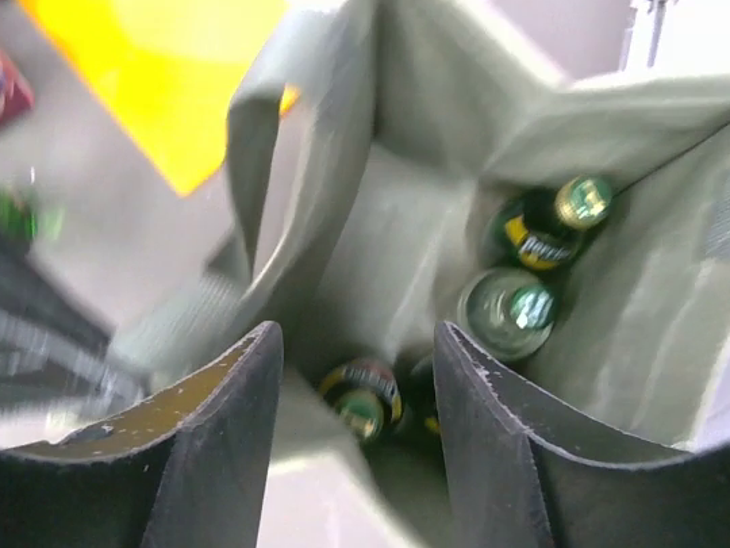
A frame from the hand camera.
Suppose the Chang bottle at (540, 227) was accidentally set down in the green-capped bottle at (360, 390)'s spot. To return it, should it go right or left in this view? Return JSON.
Answer:
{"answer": "right"}
If a box is put right beside the green-capped bottle at (360, 390) on its right-hand side in the picture, is it horizontally closer to the Chang bottle at (540, 227) than the green-capped bottle at (360, 390) is? Return JSON.
Answer:
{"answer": "yes"}
With image rows numbered from the top starting at zero, is the row number of the green-capped bottle at (360, 390) larger than that of the Chang bottle at (540, 227)? Return JSON.
Answer:
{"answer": "yes"}
